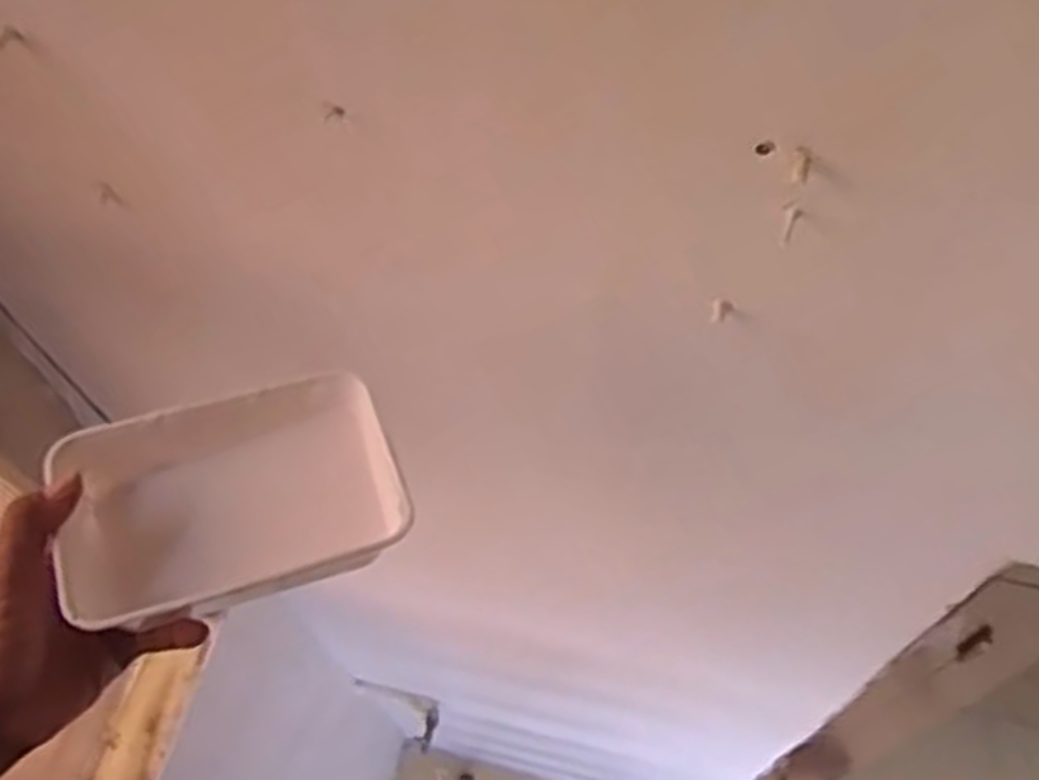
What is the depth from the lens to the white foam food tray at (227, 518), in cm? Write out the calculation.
Opposite edges: (53, 544), (398, 467)
True size across the line of sight: about 18.5 cm
Size in the image = sqrt((398 - 53)^2 + (544 - 467)^2) = 353 px
Focal length: about 980 px
Depth = focal length * true size / size in the image = 980 * 18.5 / 353 = 51.4 cm
